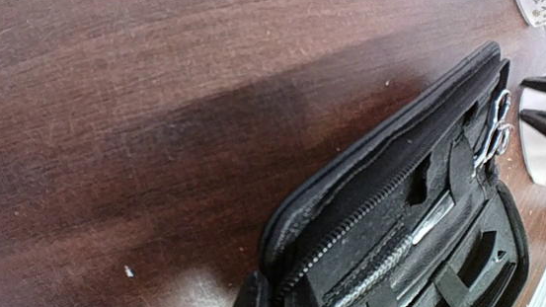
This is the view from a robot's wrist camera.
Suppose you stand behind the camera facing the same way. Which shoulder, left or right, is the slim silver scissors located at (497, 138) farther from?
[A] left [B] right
A

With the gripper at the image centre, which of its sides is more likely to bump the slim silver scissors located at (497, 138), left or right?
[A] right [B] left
A

